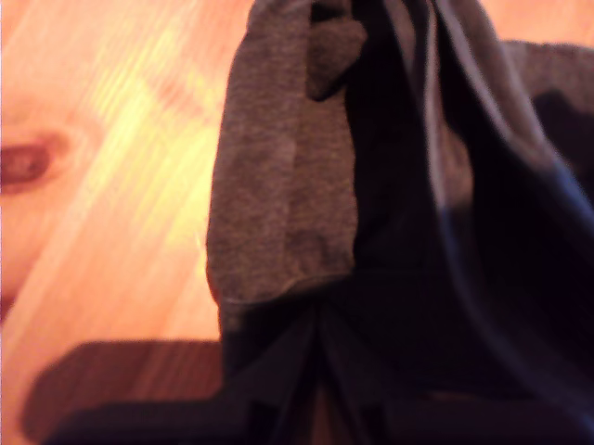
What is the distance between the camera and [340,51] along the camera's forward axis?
0.150 m

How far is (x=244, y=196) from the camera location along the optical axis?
13.9 centimetres

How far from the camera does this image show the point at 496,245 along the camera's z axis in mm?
153

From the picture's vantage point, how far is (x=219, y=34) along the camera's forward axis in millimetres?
154

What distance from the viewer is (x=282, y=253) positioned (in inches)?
5.52

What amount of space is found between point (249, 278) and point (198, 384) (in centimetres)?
4.0

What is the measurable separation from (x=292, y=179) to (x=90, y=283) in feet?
0.252

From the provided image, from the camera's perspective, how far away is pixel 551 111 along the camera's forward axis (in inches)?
6.23

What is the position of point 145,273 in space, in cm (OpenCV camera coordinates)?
(-5.5, 1.5, 14.3)

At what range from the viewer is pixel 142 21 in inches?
6.03

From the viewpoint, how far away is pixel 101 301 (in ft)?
0.463

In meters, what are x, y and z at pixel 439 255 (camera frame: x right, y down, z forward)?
(0.045, 0.008, 0.145)

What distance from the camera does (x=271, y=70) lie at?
0.141 m

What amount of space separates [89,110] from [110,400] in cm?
9.9

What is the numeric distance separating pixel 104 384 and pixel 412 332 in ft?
0.339

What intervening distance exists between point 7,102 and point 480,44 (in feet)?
0.552

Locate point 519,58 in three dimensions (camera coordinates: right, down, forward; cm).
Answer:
(7.9, -6.5, 15.8)

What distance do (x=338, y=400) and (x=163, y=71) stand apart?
0.126 metres
